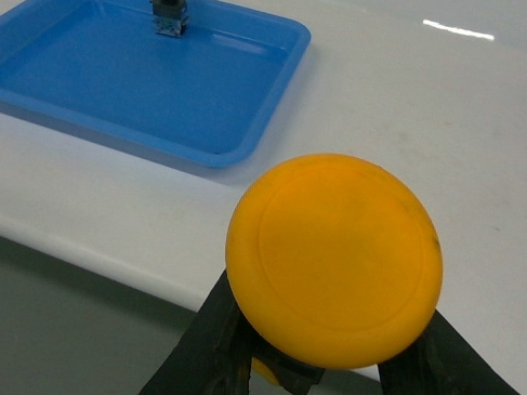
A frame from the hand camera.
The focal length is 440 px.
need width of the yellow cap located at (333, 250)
Around 3.5 centimetres across.
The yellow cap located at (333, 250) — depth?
Somewhere near 7.0 centimetres.
